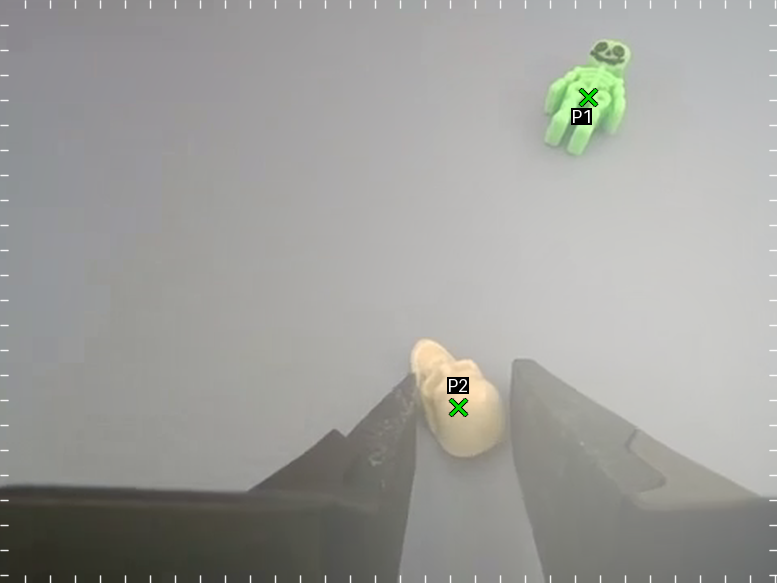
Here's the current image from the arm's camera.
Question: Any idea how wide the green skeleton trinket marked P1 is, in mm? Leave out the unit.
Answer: 19

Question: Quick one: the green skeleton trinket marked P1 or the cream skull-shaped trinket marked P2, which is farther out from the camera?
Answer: green skeleton trinket

